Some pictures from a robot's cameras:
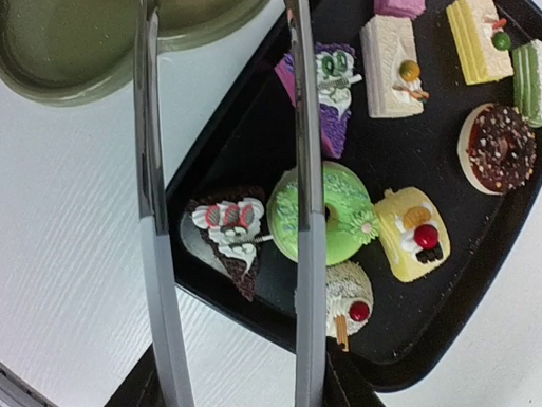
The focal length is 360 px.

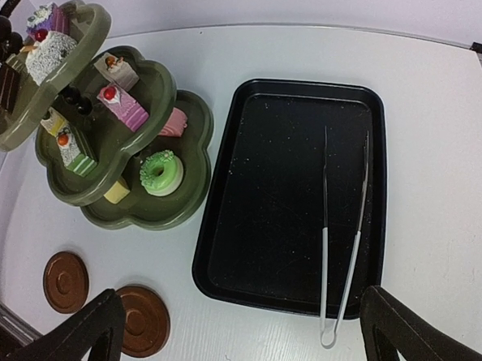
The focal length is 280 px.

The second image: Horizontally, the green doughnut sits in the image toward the left.
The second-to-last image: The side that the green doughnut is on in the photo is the right.
